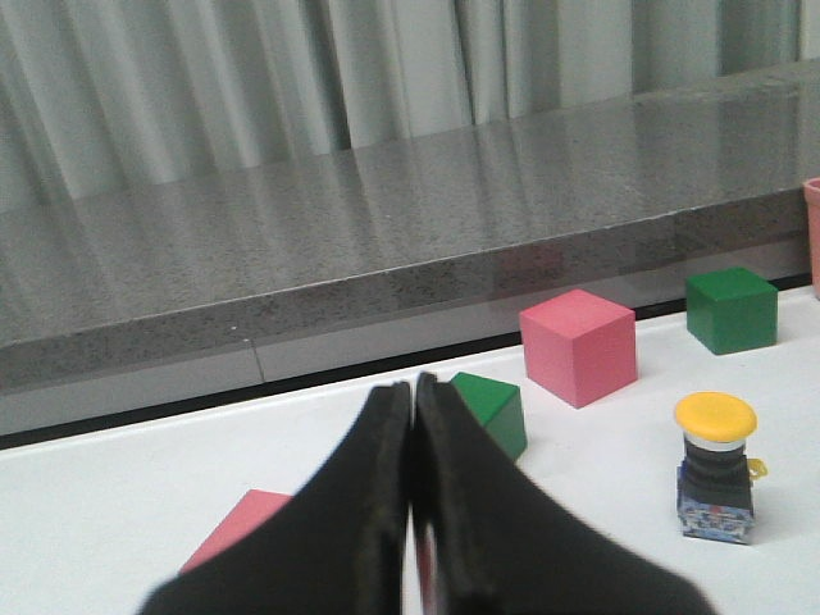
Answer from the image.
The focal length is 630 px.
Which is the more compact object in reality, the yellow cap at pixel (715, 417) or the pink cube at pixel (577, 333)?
the yellow cap
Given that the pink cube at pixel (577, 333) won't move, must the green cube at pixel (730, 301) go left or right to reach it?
left
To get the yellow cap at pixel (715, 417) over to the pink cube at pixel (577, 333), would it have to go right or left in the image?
left
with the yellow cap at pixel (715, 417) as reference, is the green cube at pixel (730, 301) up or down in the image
up
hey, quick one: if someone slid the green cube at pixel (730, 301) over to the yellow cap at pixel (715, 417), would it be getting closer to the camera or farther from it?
closer
